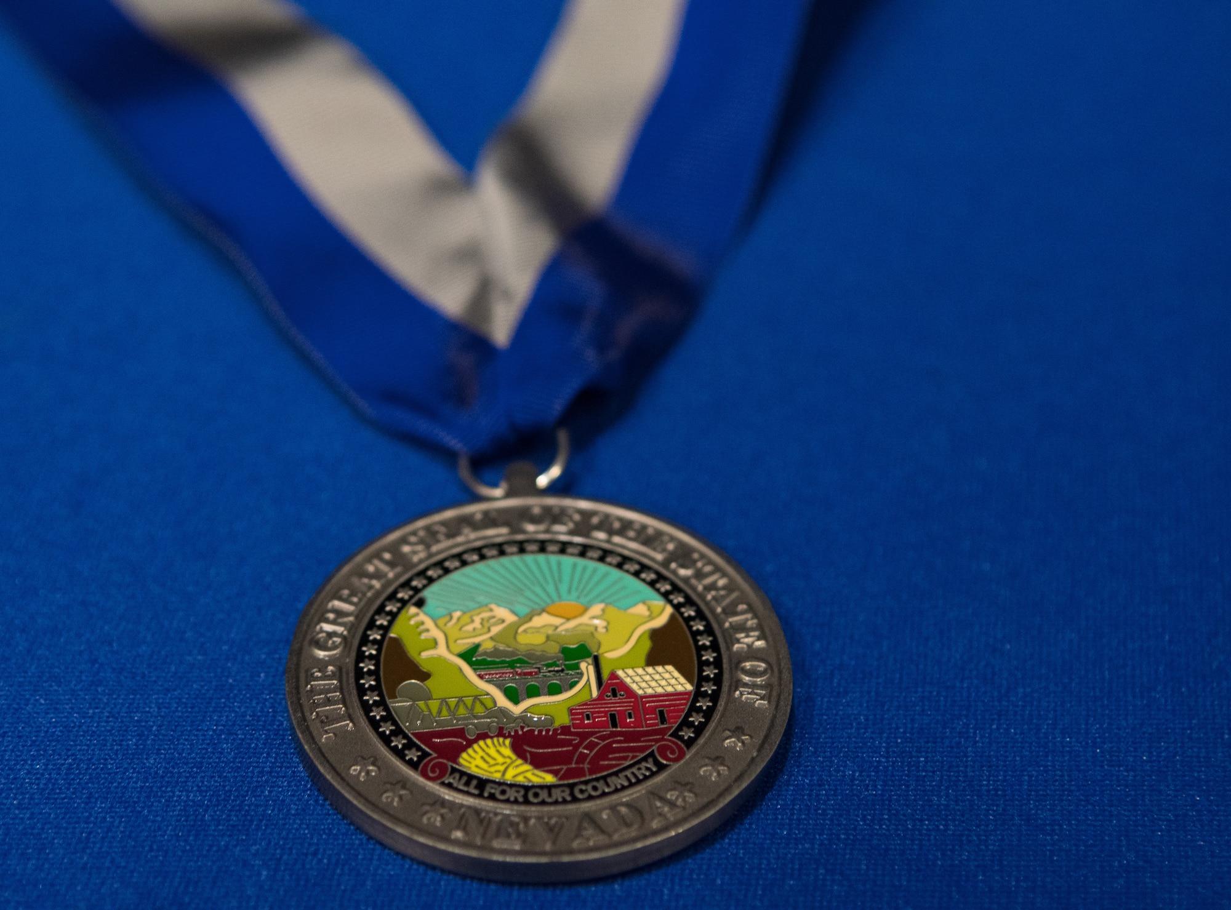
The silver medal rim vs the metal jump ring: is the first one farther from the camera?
No.
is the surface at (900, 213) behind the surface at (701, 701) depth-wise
Yes.
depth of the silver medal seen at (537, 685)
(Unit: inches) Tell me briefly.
It's about 9.9 in away.
